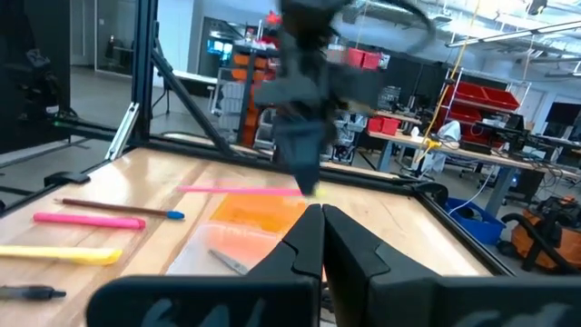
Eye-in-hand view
Prompt: What's the distance to the surface at (19,253) from the camera position? Use cm.
Response: The camera is 32 cm from the surface at (19,253).

Prompt: Estimate the camera's range to the surface at (526,35). Use cm.
Response: Roughly 432 cm.

Prompt: Is the camera more than 100 cm away from the surface at (509,237)? Write 1 for yes and 0 for no.
Response: 1

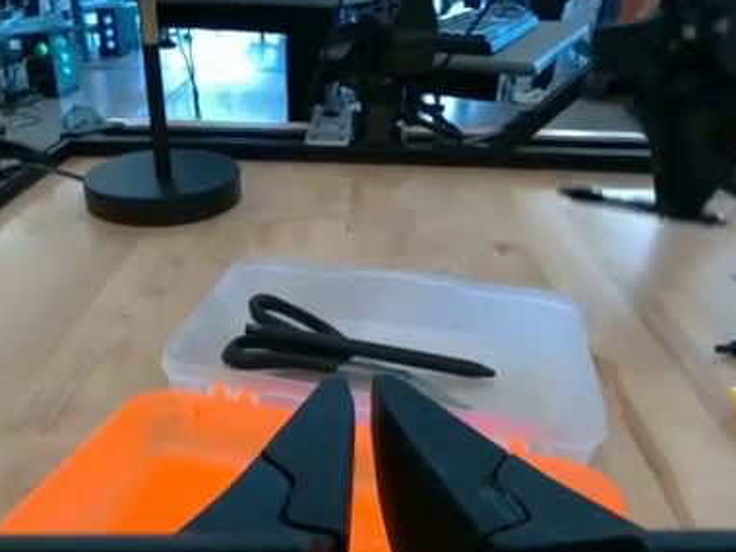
Prompt: What's the distance to the surface at (165,465) from the camera position? Use cm.
Response: The camera is 29 cm from the surface at (165,465).

Prompt: Estimate the camera's range to the surface at (386,334). Use cm.
Response: Roughly 41 cm.

Prompt: Is the camera more than 80 cm away from the surface at (328,305)? Write 1 for yes and 0 for no.
Response: 0

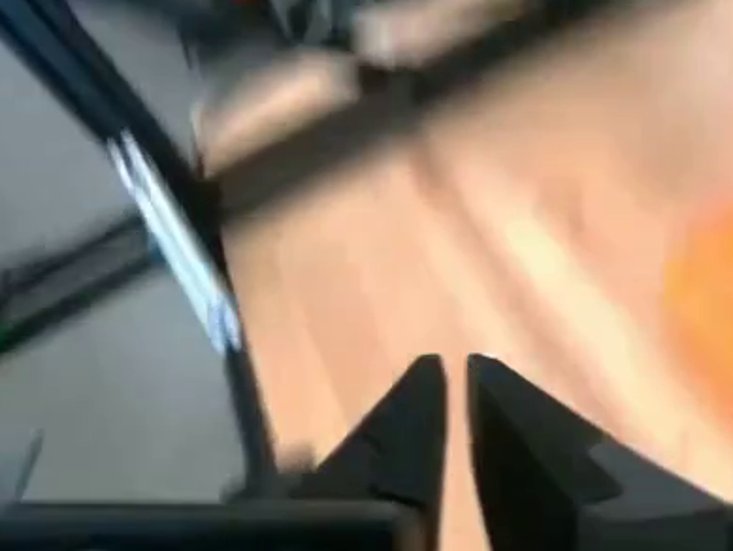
Prompt: What's the distance to the surface at (718,295) from the camera position? Use cm.
Response: The camera is 32 cm from the surface at (718,295).

Prompt: Estimate the camera's range to the surface at (445,85). Use cm.
Response: Roughly 50 cm.

Prompt: Is the camera more than 2 cm away from the surface at (357,529)? Write 1 for yes and 0 for no.
Response: 1

